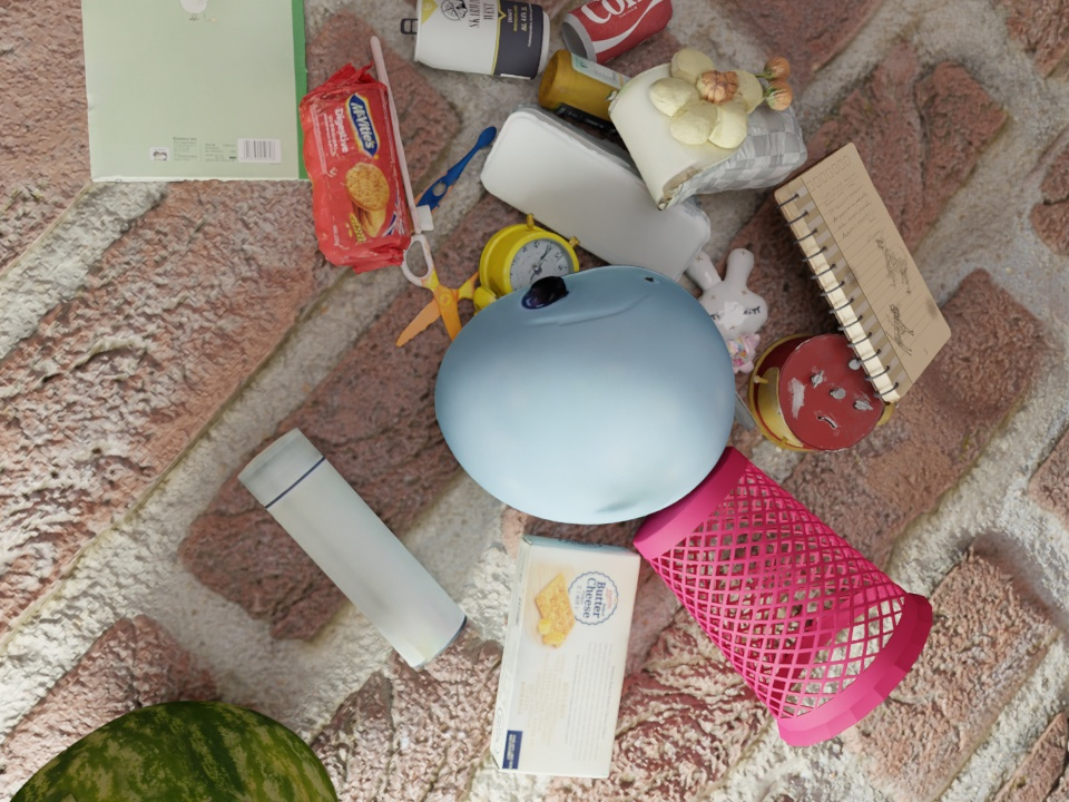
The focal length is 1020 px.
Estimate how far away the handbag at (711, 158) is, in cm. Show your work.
Edge pixels: (641, 177), (789, 99)
Actual span ≈ 14.3 cm
Span in pixels = √((789 - 641)² + (177 - 99)²) = 167 px
Depth = focal length × actual span / span in pixels = 1020 × 14.3 / 167 = 87.3 cm
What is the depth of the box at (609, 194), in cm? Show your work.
Edge pixels: (497, 134), (698, 254)
Actual span ≈ 21.9 cm
Span in pixels = √((698 - 497)² + (254 - 134)²) = 234 px
Depth = focal length × actual span / span in pixels = 1020 × 21.9 / 234 = 95.5 cm
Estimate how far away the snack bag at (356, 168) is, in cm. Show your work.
Edge pixels: (336, 72), (371, 271)
Actual span ≈ 17.4 cm
Span in pixels = √((371 - 336)² + (271 - 72)²) = 202 px
Depth = focal length × actual span / span in pixels = 1020 × 17.4 / 202 = 87.9 cm
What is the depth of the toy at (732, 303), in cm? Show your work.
Edge pixels: (698, 252), (753, 368)
Actual span ≈ 12.2 cm
Span in pixels = √((753 - 698)² + (368 - 252)²) = 128 px
Depth = focal length × actual span / span in pixels = 1020 × 12.2 / 128 = 97.2 cm
